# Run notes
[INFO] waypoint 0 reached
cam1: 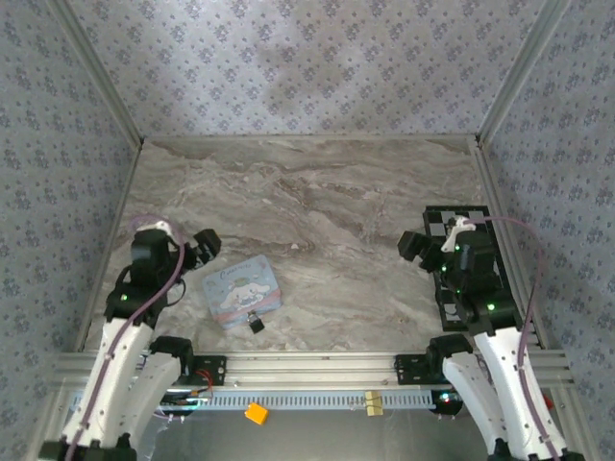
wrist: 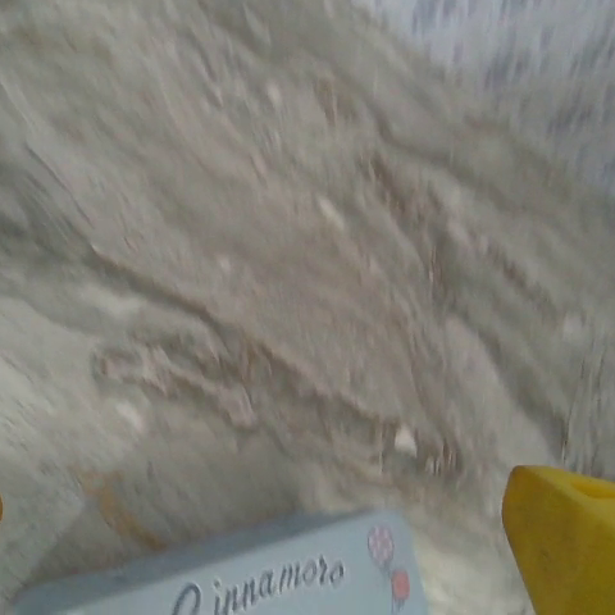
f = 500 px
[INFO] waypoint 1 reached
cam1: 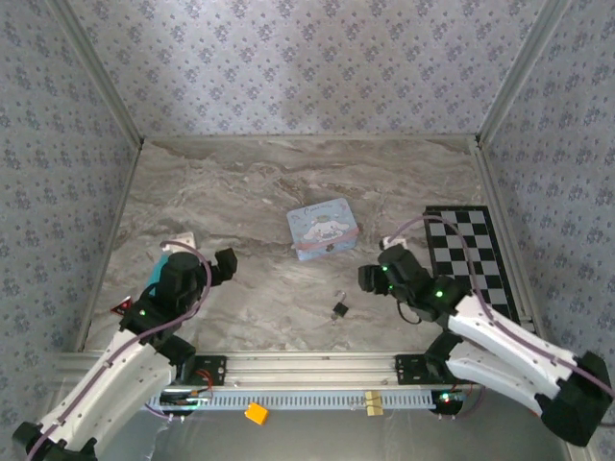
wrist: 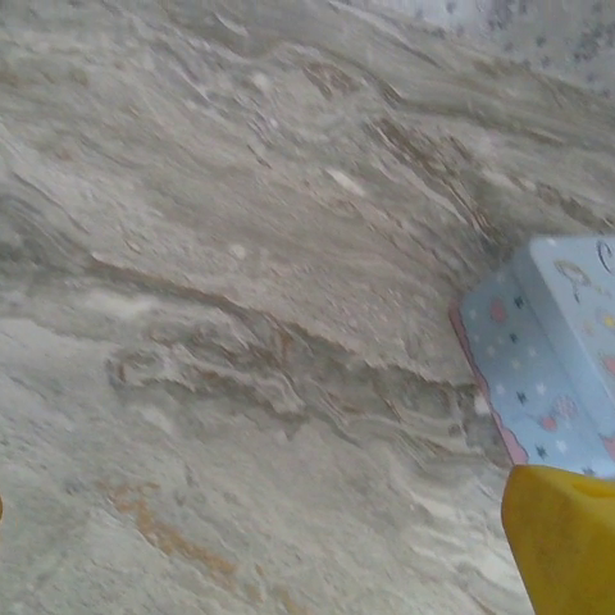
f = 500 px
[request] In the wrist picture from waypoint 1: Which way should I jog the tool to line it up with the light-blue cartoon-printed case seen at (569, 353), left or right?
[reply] Right, that's it.
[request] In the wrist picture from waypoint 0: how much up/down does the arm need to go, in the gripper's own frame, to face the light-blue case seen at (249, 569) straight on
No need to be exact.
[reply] It's 10 centimetres down.
